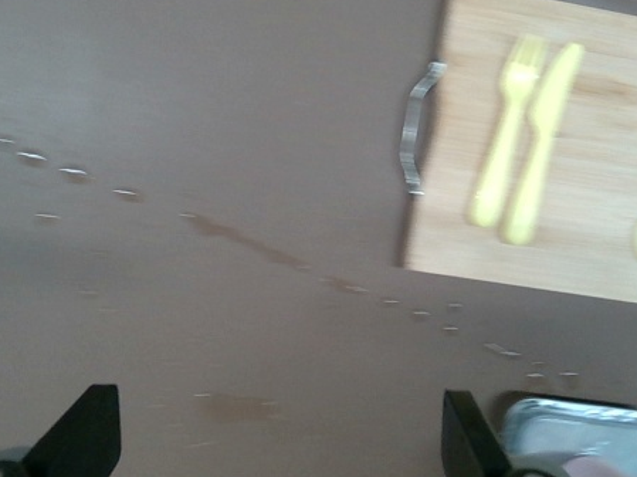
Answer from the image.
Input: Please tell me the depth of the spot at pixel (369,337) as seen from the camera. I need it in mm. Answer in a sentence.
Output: The depth of the spot at pixel (369,337) is 485 mm.
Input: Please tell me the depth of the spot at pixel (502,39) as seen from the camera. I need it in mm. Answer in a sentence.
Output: The depth of the spot at pixel (502,39) is 446 mm.
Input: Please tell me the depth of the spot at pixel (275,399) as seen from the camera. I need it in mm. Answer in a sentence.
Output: The depth of the spot at pixel (275,399) is 486 mm.
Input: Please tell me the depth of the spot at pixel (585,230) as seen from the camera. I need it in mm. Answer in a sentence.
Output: The depth of the spot at pixel (585,230) is 469 mm.
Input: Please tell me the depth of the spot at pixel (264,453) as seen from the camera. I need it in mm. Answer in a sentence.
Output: The depth of the spot at pixel (264,453) is 492 mm.
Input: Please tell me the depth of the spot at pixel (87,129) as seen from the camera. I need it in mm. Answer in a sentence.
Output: The depth of the spot at pixel (87,129) is 442 mm.
